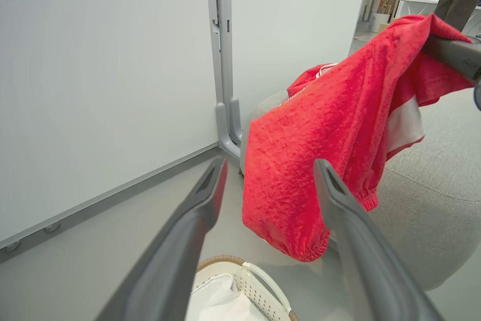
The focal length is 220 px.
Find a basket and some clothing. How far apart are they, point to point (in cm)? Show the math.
Basket: at (272, 303), depth: about 37.7 cm
Clothing: at (345, 121), depth: about 20.8 cm
Offset in the image plane: about 30.2 cm
Depth offset = 37.7 - 20.8 = 16.9 cm
Straight-line distance = sqrt(offset in the image plane^2 + depth offset^2) = sqrt(30.2^2 + 16.9^2) = 34.6 cm
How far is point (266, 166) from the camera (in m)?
0.261
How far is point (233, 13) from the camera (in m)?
0.680
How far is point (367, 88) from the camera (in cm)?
19.1
